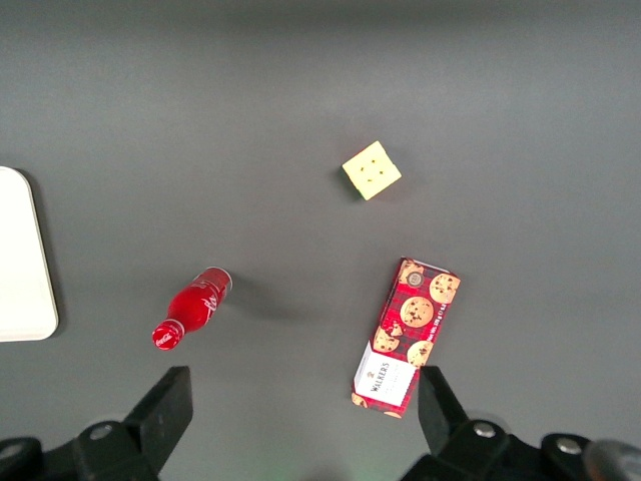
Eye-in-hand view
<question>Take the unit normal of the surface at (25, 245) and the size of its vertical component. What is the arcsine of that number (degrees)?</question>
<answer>89</answer>
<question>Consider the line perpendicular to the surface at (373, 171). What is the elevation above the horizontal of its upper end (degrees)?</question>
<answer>88</answer>
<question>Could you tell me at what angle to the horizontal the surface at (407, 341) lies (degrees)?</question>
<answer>1</answer>
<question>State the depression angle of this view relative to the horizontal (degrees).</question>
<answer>78</answer>
